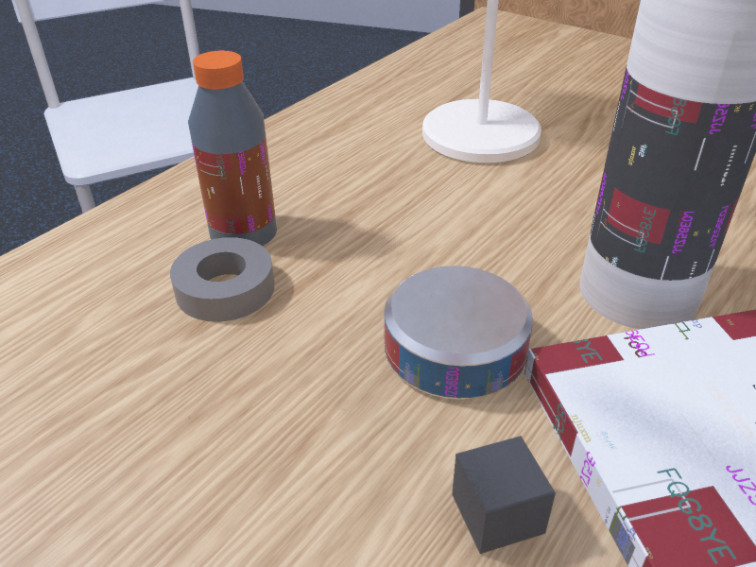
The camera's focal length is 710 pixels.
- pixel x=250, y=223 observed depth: 0.50 m
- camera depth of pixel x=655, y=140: 0.37 m
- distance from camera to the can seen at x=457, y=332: 0.39 m
